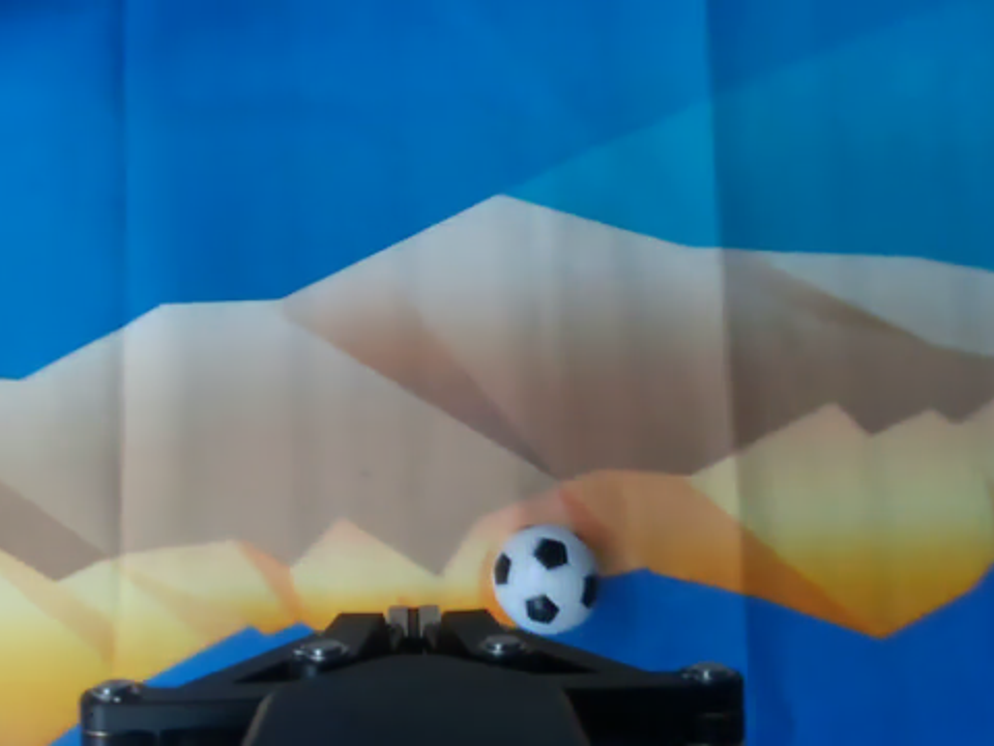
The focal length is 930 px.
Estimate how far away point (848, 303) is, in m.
0.337
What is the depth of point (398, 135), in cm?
34.3
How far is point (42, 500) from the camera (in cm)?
33.2
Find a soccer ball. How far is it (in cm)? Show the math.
Pixel: (545, 579)
Opposite edges: (493, 579), (597, 579)
Apparent size = 597 - 493 = 104 px
True size ~ 3.3 cm
Depth = focal length * true size / apparent size = 930 * 3.3 / 104 = 29.5 cm
